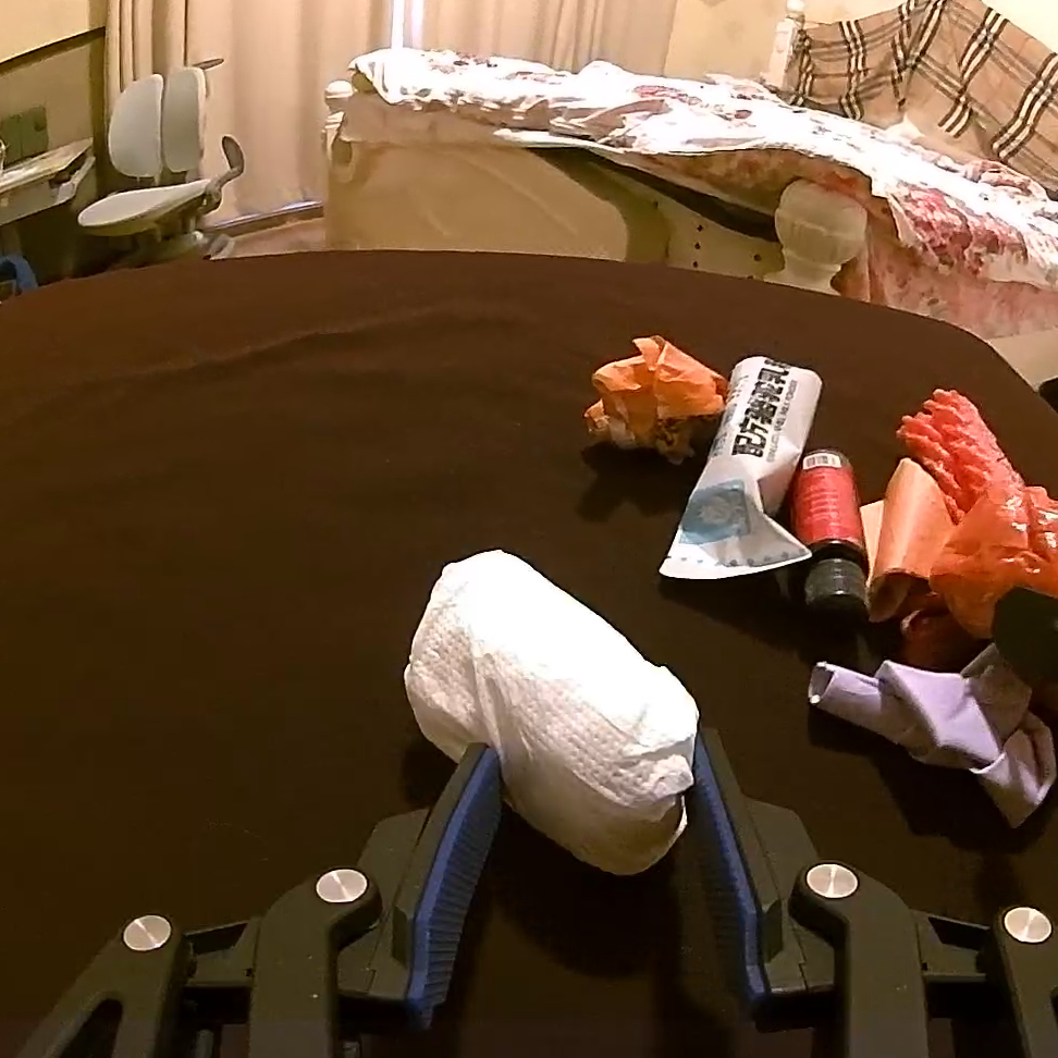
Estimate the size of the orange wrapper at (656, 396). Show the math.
Physical span ≈ 3.7 cm
Edges: (643, 448), (670, 343)
Span in the image = √((670 - 643)² + (448 - 343)²) = 108 px
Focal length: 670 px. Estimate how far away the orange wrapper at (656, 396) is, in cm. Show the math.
Distance = focal length × physical span / span in the image = 670 × 3.7 / 108 = 23.0 cm
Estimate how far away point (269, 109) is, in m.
1.822
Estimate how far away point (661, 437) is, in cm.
21.9
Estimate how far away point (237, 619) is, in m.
0.170
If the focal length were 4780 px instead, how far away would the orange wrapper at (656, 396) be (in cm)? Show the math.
Distance = focal length × physical span / span in the image = 4780 × 3.7 / 108 = 163.8 cm
